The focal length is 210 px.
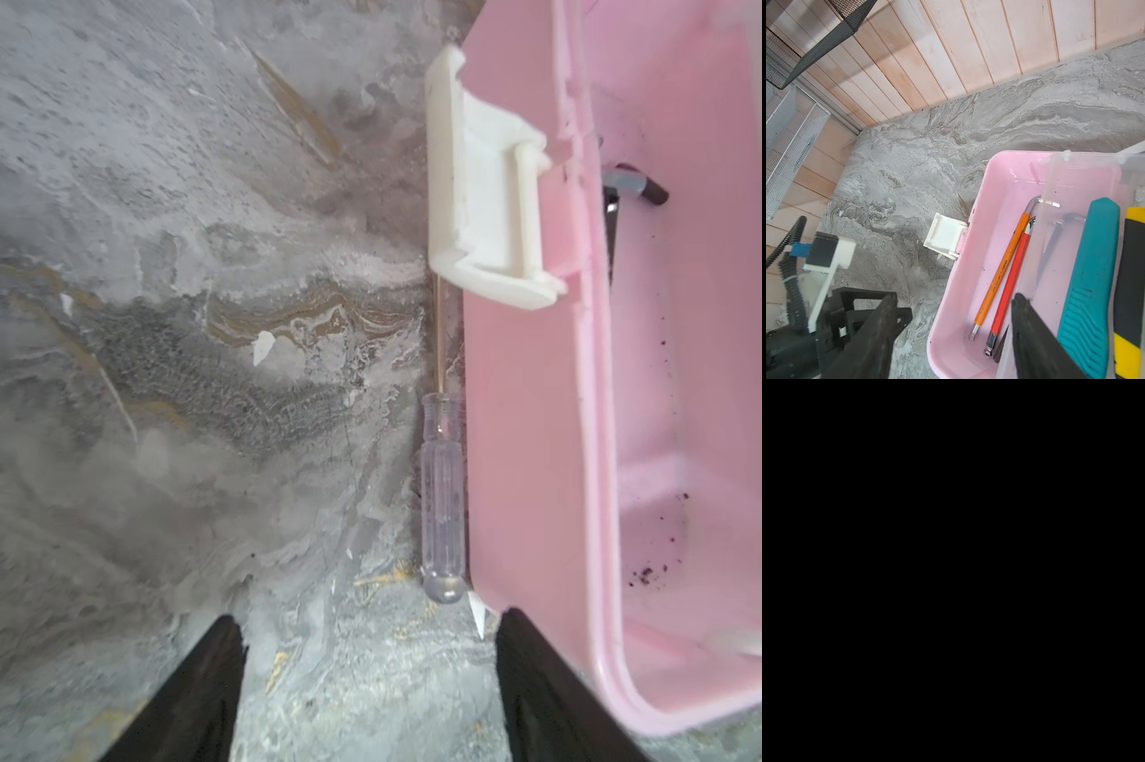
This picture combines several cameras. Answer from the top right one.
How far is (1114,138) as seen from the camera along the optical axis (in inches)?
12.20

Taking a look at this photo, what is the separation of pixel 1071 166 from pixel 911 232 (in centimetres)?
31.4

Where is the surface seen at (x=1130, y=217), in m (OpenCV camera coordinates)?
(0.154, 0.023, 0.192)

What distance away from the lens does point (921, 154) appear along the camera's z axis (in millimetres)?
528

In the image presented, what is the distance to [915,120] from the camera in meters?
0.614

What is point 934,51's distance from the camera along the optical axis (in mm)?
496

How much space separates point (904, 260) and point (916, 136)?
31.0 centimetres

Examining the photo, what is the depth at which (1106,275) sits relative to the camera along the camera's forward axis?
18.0cm

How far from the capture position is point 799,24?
511mm

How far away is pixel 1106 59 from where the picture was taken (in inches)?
14.62

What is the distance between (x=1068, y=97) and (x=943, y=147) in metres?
0.264

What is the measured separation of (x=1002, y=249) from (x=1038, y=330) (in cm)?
25.5

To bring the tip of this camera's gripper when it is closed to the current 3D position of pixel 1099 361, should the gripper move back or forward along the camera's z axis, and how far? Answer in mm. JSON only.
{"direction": "forward", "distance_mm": 65}

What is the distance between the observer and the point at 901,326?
0.255 meters

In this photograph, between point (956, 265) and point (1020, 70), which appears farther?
point (1020, 70)

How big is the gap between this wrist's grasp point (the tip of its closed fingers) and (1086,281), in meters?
0.148

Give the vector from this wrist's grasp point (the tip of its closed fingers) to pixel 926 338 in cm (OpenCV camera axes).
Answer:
(-4.1, 16.4, 23.1)

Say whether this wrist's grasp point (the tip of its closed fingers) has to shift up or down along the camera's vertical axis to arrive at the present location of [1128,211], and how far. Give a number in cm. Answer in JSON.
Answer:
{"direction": "up", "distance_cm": 3.1}

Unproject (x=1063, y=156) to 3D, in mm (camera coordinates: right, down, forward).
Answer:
(118, -34, 235)

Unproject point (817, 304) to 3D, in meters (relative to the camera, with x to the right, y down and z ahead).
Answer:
(-0.146, 0.112, 0.220)

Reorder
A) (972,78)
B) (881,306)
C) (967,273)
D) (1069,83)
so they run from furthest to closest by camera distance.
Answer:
(972,78) → (1069,83) → (967,273) → (881,306)

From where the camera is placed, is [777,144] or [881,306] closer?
[881,306]

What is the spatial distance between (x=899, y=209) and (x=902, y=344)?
0.786ft

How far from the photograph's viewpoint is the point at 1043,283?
27.8cm

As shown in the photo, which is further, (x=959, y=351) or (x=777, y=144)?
(x=777, y=144)

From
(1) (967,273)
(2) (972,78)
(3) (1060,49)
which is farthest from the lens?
(2) (972,78)

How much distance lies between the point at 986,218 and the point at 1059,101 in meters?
0.245
